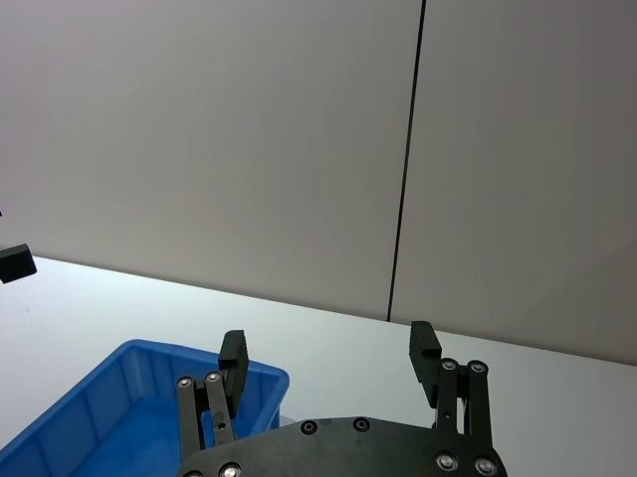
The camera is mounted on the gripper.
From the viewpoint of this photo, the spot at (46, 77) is 59.1 cm away.
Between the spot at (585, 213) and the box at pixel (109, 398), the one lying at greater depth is the spot at (585, 213).
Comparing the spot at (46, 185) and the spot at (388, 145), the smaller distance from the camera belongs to the spot at (388, 145).
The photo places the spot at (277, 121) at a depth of 51.5 cm.
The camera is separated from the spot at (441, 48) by 43.1 cm.
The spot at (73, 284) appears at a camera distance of 64.6 cm.
